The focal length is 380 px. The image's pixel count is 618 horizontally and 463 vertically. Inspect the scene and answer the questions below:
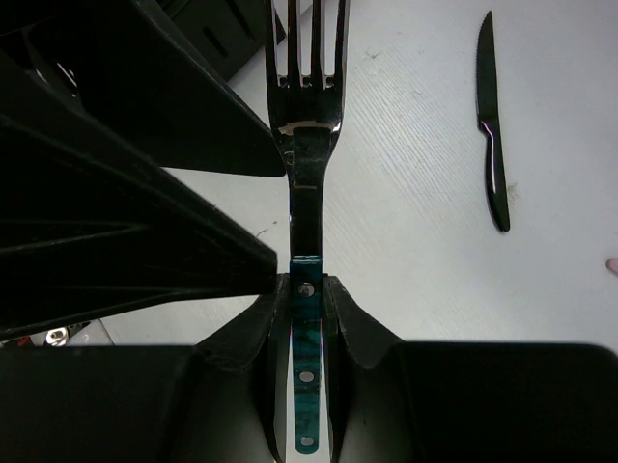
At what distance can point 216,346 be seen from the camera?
0.078 metres

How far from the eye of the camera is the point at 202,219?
0.087 m

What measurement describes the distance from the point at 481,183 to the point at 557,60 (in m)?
0.137

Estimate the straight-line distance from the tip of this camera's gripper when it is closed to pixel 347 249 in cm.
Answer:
23.9

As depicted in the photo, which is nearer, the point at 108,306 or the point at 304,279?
the point at 108,306

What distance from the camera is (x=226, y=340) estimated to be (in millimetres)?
82

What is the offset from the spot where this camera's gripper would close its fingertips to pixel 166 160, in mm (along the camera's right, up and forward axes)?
(-55, 48, 0)

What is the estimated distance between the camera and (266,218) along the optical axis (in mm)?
402

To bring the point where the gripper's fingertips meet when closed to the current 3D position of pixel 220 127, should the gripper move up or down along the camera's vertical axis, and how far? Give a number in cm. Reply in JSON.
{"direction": "up", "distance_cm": 5.8}

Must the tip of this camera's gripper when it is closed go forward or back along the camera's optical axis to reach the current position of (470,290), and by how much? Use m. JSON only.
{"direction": "forward", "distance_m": 0.211}

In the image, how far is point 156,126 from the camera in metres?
0.140

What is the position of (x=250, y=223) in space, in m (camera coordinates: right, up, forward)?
(-0.058, 0.007, 0.405)

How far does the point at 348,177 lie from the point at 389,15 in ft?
0.570

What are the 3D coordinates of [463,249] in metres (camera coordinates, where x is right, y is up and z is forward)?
(0.151, -0.019, 0.364)

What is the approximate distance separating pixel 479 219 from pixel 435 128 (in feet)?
0.324

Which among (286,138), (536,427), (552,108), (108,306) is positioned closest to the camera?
(536,427)

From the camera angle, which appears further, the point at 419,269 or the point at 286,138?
the point at 419,269

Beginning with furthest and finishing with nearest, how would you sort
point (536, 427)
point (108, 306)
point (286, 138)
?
point (286, 138), point (108, 306), point (536, 427)

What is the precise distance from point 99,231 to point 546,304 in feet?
1.251

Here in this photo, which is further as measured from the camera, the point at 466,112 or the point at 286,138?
the point at 466,112

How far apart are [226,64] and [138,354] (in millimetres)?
389

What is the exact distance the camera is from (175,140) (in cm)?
14.3

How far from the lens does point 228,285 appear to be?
0.101m

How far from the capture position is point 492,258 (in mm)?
358

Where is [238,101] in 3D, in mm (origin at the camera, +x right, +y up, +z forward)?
(-24, 46, 135)

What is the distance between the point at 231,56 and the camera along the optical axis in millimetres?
371

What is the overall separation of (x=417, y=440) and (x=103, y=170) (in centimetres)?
7.0
